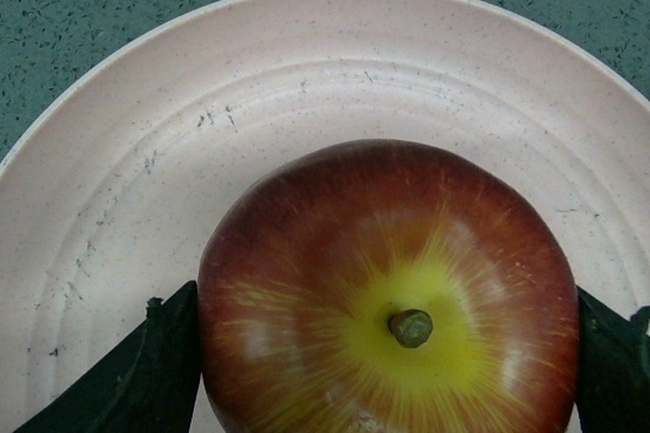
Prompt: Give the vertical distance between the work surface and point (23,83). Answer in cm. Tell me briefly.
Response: Its height is 0.0 cm.

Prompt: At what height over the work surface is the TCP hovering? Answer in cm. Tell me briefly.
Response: The drop is 5.7 cm.

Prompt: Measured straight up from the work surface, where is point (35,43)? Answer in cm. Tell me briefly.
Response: It's 0.0 cm up.

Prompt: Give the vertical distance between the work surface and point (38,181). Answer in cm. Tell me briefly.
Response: Its height is 2.5 cm.

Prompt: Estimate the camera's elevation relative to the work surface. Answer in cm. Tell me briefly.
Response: It's 15.9 cm up.

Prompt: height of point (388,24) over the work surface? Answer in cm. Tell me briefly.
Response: It's 2.5 cm up.

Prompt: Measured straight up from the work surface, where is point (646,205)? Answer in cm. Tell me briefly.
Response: Its height is 1.8 cm.

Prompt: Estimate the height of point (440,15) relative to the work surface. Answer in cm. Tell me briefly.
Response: It's 2.8 cm up.

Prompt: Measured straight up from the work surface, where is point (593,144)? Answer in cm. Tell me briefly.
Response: Its height is 1.8 cm.

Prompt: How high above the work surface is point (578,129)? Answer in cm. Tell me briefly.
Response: It's 1.8 cm up.

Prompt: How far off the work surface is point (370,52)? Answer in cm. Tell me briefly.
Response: Its height is 1.8 cm.

